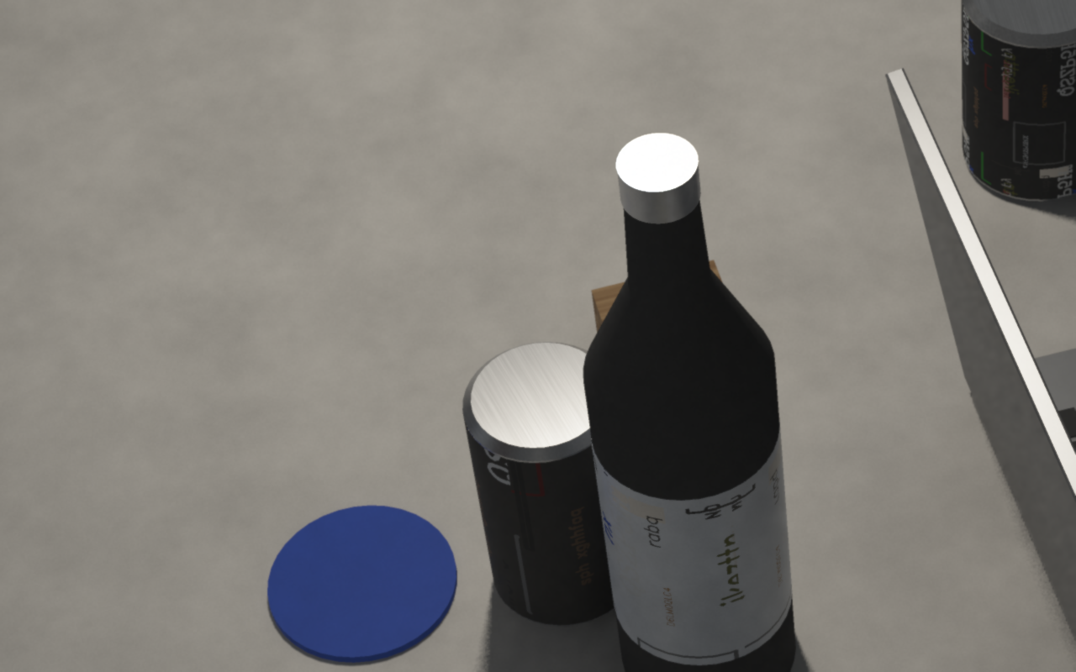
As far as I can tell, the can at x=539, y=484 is four feet from the camera.
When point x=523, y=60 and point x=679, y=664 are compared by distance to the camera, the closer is point x=679, y=664.
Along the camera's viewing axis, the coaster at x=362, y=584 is five feet out.
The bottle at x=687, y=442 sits four feet from the camera.
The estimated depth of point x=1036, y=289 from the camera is five feet.
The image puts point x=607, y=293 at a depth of five feet.
